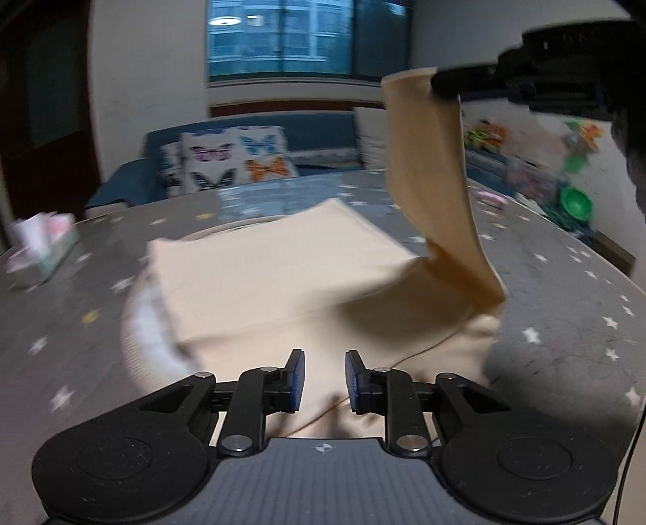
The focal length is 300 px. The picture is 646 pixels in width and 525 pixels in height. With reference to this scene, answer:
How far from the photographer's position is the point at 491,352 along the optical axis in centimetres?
22.8

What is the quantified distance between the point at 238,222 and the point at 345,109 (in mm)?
2128

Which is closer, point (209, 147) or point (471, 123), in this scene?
point (209, 147)

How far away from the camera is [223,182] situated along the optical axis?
1.325m

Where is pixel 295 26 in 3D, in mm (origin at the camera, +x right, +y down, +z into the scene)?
(-260, -2283, 1921)

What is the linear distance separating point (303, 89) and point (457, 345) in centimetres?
252.3

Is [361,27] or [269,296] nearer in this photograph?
[269,296]

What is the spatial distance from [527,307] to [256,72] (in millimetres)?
2693

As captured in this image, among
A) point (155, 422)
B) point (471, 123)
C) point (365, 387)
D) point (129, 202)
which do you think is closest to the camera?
point (155, 422)

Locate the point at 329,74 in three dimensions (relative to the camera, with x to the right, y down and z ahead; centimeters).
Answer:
(4.2, -191.6, 226.7)

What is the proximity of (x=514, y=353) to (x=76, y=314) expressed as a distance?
442 mm

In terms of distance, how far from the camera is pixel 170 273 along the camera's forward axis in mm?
298

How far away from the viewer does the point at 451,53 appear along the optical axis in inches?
75.82

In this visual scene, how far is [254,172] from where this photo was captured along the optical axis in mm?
1382

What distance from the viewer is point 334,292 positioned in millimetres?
289

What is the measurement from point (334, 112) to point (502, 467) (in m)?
2.070

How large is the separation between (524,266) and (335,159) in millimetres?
1749

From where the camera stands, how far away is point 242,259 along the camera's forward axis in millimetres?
331

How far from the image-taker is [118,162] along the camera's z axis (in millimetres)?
1460

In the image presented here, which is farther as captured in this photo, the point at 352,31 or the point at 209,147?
the point at 352,31

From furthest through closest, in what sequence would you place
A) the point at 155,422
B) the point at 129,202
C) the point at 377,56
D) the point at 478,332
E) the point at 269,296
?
the point at 377,56
the point at 129,202
the point at 269,296
the point at 478,332
the point at 155,422

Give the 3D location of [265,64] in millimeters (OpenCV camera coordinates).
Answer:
(-519, -1899, 2048)

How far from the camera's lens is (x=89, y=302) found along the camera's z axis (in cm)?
25.9
